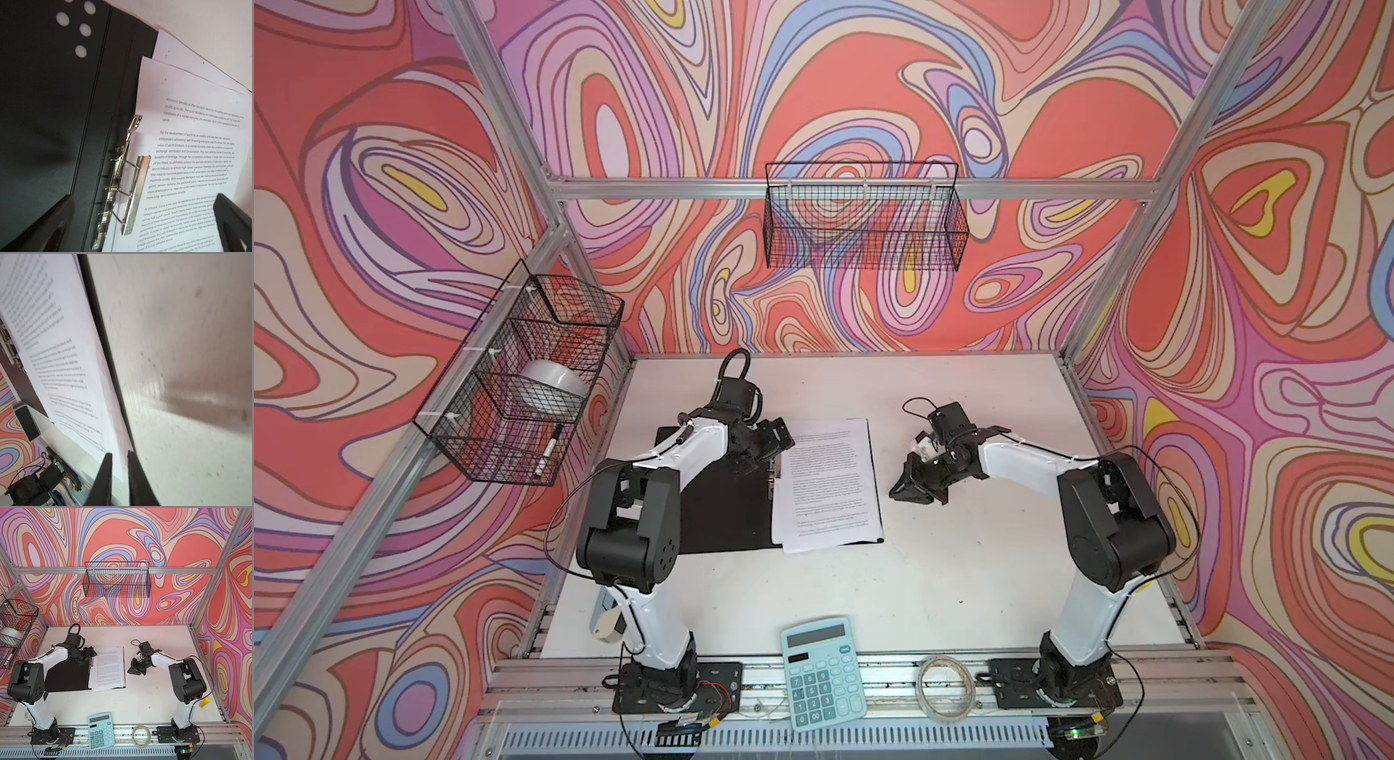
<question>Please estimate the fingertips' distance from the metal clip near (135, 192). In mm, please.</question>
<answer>28 mm</answer>
